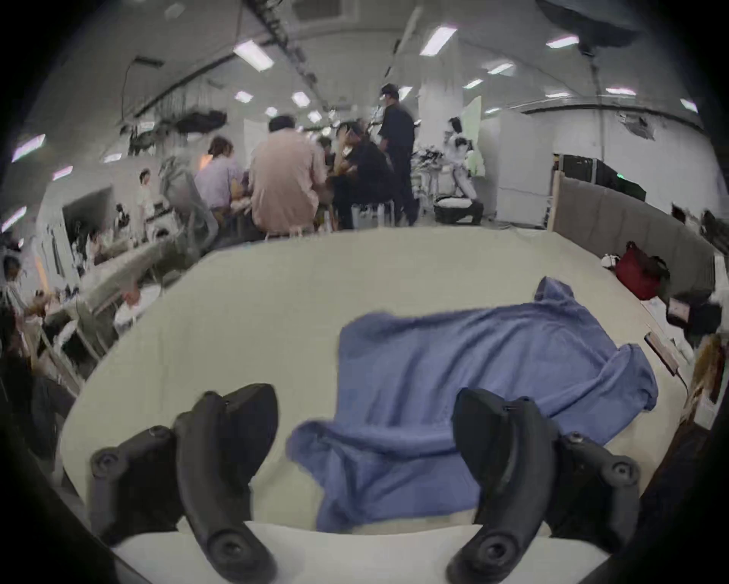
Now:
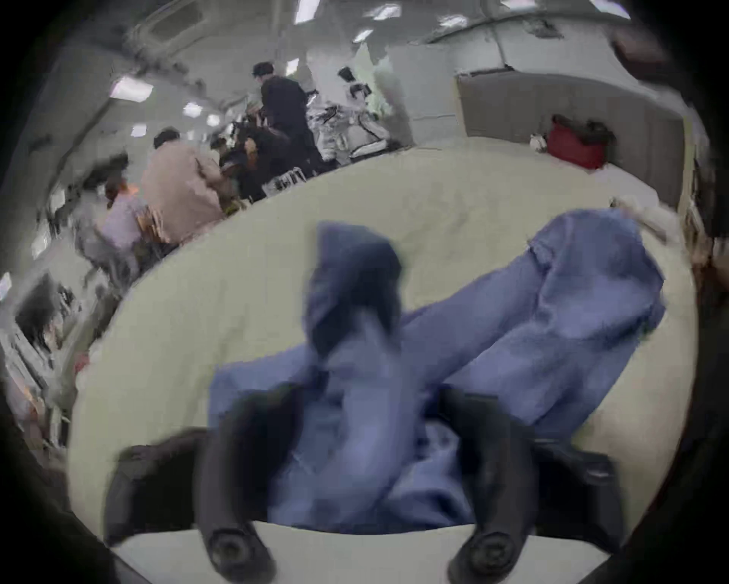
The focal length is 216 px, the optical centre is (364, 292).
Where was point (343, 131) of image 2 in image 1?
[434, 175]
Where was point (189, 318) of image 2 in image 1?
[329, 332]
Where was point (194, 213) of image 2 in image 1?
[292, 209]
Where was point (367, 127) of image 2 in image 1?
[459, 181]
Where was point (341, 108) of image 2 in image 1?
[442, 156]
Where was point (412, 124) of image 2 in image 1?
[499, 191]
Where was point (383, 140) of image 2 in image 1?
[468, 199]
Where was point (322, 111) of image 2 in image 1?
[425, 152]
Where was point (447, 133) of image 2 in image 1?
[529, 213]
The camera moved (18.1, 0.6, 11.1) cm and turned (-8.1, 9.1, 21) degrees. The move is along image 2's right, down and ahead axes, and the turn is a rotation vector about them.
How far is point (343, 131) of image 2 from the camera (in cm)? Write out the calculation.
Match in image 1: (434, 175)
Lens distortion: too large to triangulate
Depth by eye ≈ 294.2 cm
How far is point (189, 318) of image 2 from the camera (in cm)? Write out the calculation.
Match in image 1: (329, 332)
Lens distortion: too large to triangulate
Depth by eye ≈ 27.6 cm
